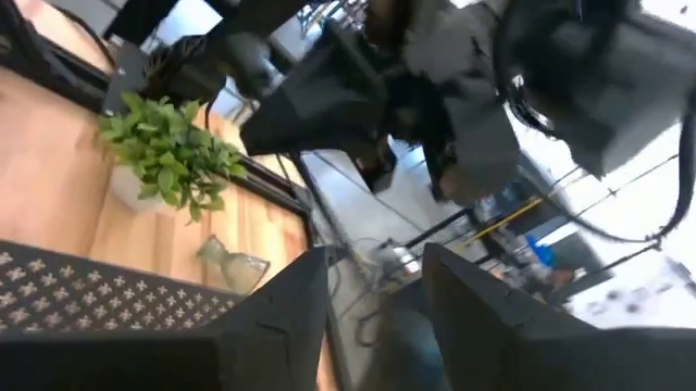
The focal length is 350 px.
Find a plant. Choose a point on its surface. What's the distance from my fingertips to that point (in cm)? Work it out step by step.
Where the fingertips would meet: at (379, 258), depth ≈ 10.9 cm
Plant: at (182, 162), depth ≈ 39.6 cm
Forward = object depth − fingertip depth = 39.6 − 10.9 = 28.7 cm
Right of the fingertips ≈ -19.4 cm
Down from the fingertips ≈ -5.8 cm
Distance = √(forward² + right² + down²) = √(28.7² + (-19.4)² + (-5.8)²) = 35.1 cm
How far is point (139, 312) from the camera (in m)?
0.248
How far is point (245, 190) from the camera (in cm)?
66.2
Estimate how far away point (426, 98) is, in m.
0.186
